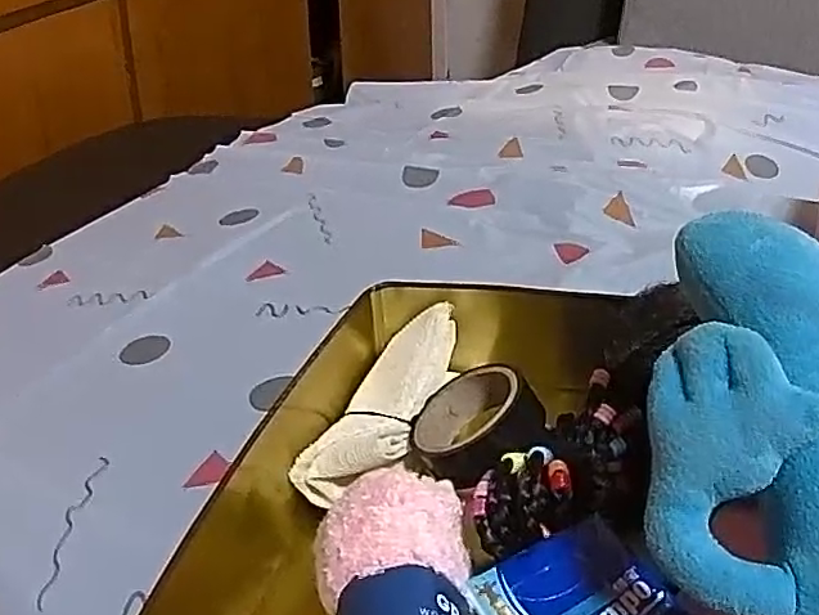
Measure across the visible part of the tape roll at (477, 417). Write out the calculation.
Physical size ≈ 4.7 cm
Edges: (418, 457), (532, 389)
Size in pixels = √((532 − 418)² + (457 − 389)²) = 133 px
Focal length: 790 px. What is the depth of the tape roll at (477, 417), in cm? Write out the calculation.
Distance = focal length × physical size ÷ size in pixels = 790 × 4.7 ÷ 133 = 27.9 cm
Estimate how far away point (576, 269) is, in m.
0.466
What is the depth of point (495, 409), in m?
0.281
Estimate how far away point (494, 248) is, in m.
0.493
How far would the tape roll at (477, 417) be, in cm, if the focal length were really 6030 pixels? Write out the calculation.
Distance = focal length × physical size ÷ size in pixels = 6030 × 4.7 ÷ 133 = 213.1 cm
